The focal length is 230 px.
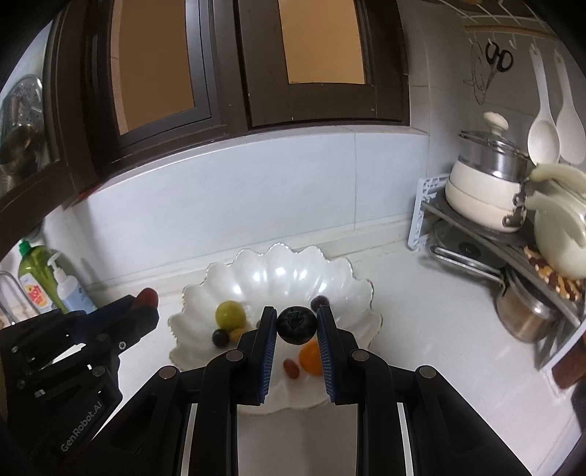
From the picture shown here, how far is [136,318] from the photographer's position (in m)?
0.11

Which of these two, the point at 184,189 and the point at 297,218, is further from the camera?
the point at 297,218

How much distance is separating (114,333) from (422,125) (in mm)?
571

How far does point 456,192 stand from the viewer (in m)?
0.30

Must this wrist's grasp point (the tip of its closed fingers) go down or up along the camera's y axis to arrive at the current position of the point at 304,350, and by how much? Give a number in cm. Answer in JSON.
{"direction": "down", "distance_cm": 8.3}

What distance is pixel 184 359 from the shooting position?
233 millimetres

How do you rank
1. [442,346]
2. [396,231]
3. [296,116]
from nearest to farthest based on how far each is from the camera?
1. [442,346]
2. [296,116]
3. [396,231]

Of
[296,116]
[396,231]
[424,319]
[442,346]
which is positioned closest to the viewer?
[442,346]

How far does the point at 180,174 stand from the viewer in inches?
12.30

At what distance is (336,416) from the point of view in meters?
0.21

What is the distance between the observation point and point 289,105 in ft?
1.15

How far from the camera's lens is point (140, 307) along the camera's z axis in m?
0.12

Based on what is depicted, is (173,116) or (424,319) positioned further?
(173,116)

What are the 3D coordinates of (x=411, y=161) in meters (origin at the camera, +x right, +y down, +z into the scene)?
(0.237, -0.187, 0.396)

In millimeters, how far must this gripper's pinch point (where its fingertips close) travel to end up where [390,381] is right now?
75

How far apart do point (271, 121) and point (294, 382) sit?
416mm

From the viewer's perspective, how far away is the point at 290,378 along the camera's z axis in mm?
254

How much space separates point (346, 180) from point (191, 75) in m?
0.40

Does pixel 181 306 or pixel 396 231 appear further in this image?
pixel 396 231

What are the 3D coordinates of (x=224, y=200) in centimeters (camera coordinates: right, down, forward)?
(-12.1, -8.6, 35.9)

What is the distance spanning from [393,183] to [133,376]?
60.0 cm

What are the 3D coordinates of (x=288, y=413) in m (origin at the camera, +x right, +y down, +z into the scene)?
(-0.010, 0.195, 0.223)

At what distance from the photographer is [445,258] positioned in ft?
1.05

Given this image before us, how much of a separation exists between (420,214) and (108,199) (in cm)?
58.4

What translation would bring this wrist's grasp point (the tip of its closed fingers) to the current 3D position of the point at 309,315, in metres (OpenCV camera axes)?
(0.006, -0.003, -0.014)

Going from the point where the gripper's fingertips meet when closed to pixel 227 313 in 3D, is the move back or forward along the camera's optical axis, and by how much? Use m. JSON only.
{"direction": "forward", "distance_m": 0.178}

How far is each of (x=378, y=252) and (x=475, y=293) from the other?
23.2 cm
